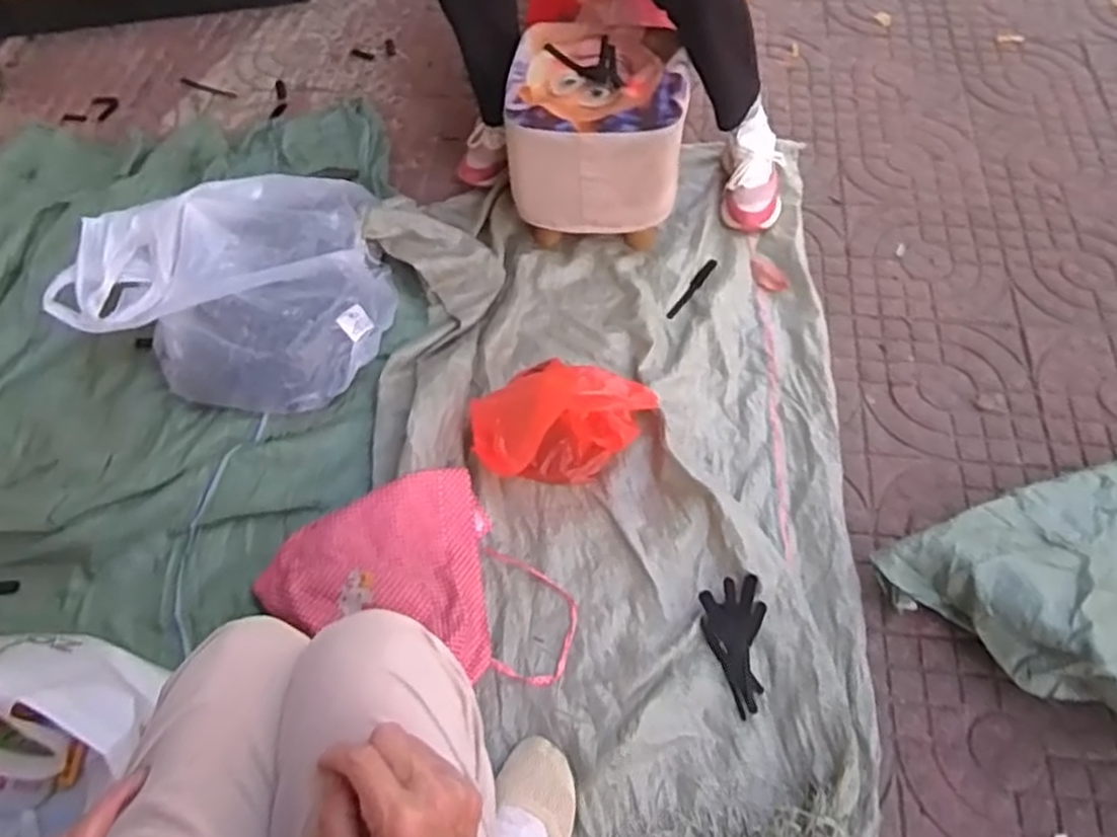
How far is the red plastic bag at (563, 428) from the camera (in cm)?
99.4
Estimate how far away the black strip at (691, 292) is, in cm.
121.5
